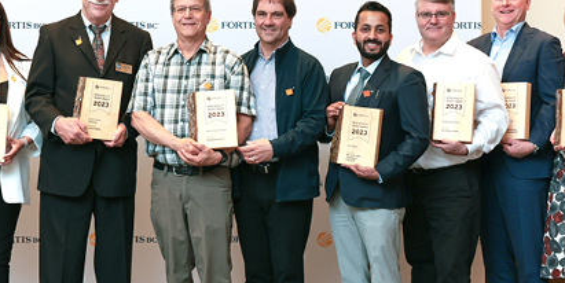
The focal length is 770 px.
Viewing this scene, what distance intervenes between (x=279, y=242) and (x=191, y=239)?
1.21ft

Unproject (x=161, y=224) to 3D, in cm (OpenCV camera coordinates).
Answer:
(-50, 34, 318)

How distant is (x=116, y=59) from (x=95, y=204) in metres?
0.61

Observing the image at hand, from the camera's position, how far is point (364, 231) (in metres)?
3.19

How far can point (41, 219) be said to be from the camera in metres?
3.21

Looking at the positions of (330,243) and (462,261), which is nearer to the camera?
(462,261)

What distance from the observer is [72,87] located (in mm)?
3132

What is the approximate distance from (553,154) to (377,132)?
2.98 feet

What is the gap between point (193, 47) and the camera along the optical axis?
314 cm

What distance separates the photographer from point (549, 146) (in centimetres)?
341

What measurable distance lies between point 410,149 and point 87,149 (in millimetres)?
1306

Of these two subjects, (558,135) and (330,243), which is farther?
(330,243)

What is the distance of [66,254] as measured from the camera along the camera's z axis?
3191 millimetres

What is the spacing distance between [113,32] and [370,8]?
1.09 meters

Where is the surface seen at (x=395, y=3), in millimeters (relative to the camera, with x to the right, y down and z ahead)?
(617, -761, 4209)

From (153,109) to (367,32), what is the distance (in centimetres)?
93

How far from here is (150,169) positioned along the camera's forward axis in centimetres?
436

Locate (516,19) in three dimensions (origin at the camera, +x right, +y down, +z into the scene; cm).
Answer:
(107, -56, 356)

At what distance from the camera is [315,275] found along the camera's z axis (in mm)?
4353

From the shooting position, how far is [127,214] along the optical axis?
323cm
